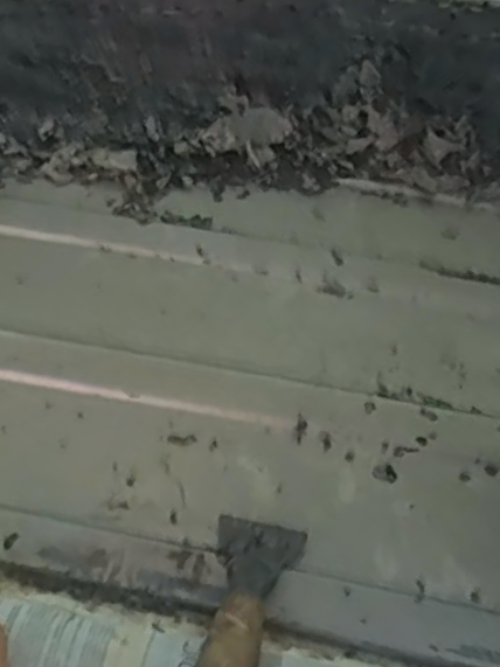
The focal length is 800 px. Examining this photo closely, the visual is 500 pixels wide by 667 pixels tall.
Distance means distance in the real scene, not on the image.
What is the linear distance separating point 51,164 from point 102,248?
129 millimetres

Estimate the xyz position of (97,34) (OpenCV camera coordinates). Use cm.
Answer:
(-19.1, -37.4, 100.1)

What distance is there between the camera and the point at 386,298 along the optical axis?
0.710 meters

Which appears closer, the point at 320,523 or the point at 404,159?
the point at 320,523

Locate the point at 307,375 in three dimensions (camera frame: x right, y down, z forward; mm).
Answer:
(46, 34, 647)

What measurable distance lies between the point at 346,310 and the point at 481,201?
23.4 cm

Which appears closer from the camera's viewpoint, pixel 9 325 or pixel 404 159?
pixel 9 325

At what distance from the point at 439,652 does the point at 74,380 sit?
0.327 meters

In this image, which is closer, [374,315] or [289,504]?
[289,504]

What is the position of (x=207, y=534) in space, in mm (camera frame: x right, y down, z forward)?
(-30, 139, 557)

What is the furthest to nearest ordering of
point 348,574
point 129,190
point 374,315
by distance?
point 129,190 > point 374,315 > point 348,574

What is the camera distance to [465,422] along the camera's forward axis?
630 mm

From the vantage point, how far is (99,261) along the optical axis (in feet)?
2.348

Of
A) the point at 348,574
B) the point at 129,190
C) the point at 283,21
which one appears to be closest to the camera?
the point at 348,574

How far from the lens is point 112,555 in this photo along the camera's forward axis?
21.39 inches

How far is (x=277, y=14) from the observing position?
1097 millimetres

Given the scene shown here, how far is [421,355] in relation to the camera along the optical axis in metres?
0.671

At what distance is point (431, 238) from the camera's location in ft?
2.524

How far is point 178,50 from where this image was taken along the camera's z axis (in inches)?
38.64

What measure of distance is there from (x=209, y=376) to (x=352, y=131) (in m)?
0.342

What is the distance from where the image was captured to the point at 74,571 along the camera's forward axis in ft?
1.765

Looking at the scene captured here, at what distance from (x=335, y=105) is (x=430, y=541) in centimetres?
50.1

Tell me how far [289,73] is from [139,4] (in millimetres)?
271
